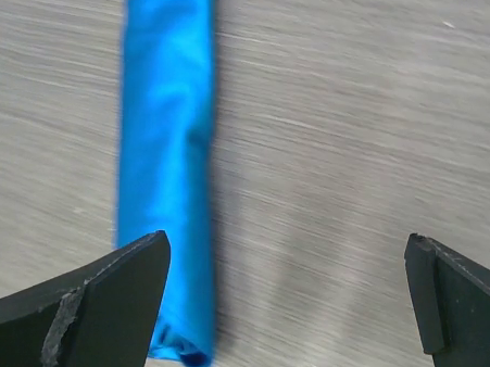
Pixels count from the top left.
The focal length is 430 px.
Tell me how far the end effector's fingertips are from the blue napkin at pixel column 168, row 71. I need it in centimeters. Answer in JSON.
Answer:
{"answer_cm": 17.9}
